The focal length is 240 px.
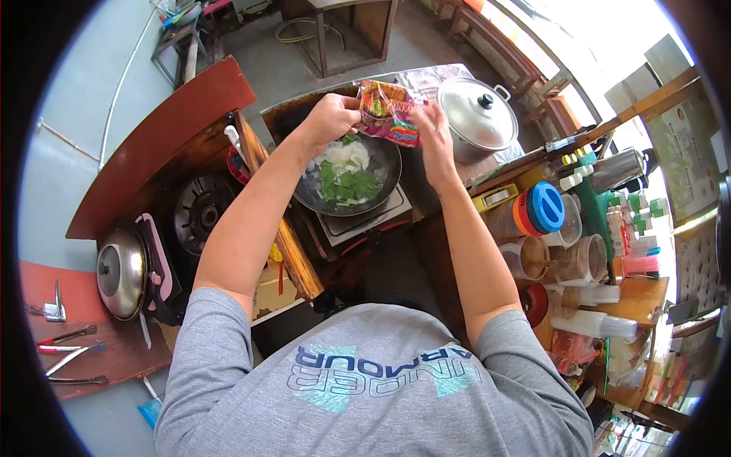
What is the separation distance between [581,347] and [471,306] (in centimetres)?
73.8

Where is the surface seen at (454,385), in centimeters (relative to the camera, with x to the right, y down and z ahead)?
(8.0, 15.6, 19.9)

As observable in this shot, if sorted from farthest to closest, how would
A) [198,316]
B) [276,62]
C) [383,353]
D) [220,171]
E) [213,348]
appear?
[276,62], [220,171], [383,353], [198,316], [213,348]

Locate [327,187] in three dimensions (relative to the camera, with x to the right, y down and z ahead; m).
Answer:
(-0.141, -0.139, 0.645)

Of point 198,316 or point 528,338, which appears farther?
point 528,338

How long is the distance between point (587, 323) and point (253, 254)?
1.101 metres

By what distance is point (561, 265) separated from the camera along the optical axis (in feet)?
2.117

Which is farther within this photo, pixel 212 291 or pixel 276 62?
pixel 276 62

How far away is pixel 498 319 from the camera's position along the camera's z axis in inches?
11.71

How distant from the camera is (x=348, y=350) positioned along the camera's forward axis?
11.05 inches

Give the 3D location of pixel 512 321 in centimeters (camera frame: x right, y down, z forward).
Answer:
(19.3, 12.3, 28.1)

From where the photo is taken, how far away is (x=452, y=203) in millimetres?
357

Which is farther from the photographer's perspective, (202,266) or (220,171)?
(220,171)

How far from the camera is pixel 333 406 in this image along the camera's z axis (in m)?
0.183

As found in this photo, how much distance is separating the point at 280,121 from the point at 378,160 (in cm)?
30.3

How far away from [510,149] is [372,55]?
1.724 metres

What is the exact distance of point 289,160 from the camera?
11.30 inches

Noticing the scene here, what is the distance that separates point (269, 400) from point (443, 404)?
0.170m

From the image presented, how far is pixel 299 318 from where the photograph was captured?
39.60 inches

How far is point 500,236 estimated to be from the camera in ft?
2.294

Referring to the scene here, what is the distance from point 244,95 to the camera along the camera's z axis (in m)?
0.483

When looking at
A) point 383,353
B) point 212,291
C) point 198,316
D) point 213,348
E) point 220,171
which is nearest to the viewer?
point 213,348

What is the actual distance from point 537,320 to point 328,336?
77.8cm
